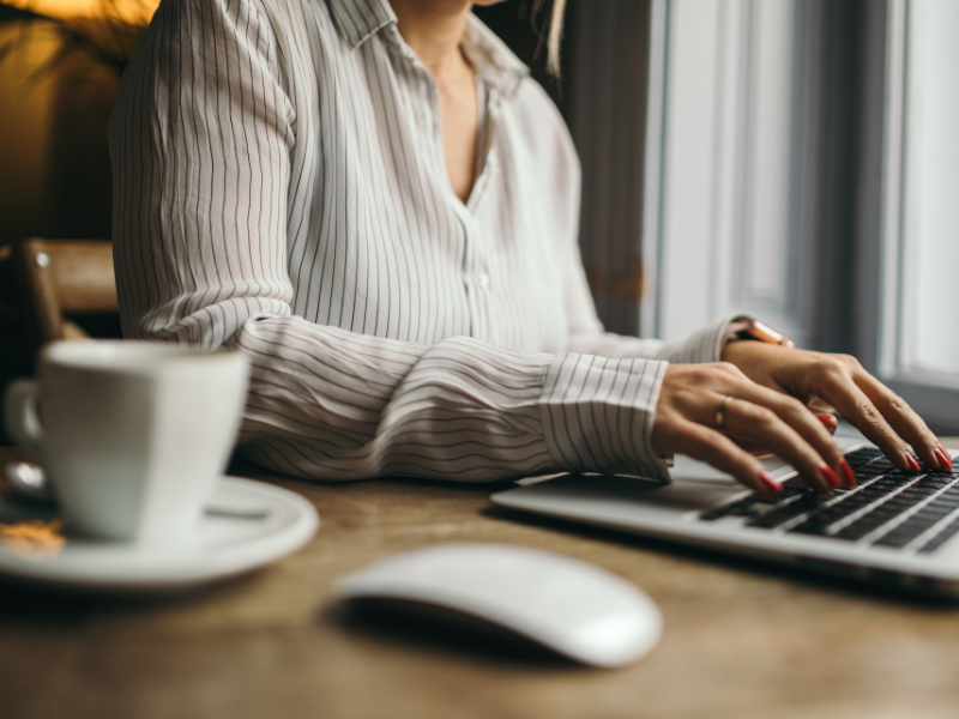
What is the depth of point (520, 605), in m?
0.268
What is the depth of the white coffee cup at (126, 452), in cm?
29.6
